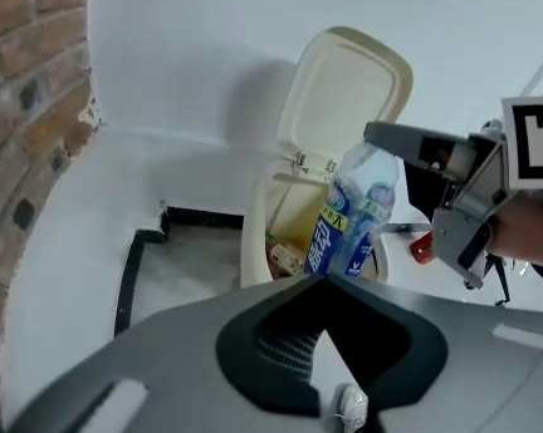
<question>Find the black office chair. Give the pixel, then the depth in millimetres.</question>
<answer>not in the image</answer>
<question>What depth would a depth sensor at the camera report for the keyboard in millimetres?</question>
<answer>not in this picture</answer>
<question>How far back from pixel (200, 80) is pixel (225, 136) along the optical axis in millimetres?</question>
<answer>99 mm</answer>
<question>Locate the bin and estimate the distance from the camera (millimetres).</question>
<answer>(254, 242), 240 mm</answer>
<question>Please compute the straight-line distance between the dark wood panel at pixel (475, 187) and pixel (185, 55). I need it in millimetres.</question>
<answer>no dark wood panel visible</answer>
